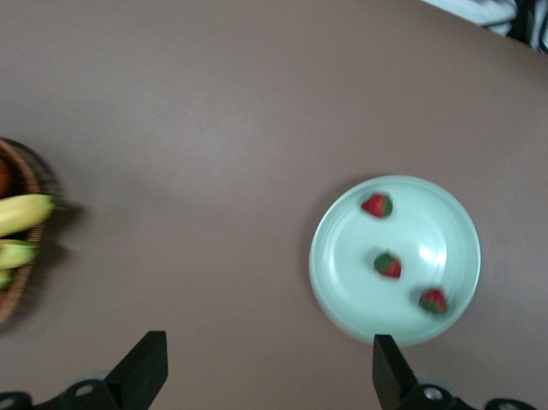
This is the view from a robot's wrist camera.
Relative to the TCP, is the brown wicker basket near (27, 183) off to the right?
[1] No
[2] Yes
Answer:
[1]
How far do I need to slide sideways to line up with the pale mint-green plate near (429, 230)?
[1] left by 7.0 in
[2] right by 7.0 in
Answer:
[2]
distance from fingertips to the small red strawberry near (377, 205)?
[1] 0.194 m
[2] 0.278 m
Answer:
[2]
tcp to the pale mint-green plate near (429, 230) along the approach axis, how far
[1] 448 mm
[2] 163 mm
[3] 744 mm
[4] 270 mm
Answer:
[4]
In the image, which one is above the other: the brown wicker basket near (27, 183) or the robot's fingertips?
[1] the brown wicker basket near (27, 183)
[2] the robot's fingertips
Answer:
[1]
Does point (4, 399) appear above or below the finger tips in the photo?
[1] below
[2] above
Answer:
[1]
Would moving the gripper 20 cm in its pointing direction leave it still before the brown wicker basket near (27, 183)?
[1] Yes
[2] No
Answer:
[1]
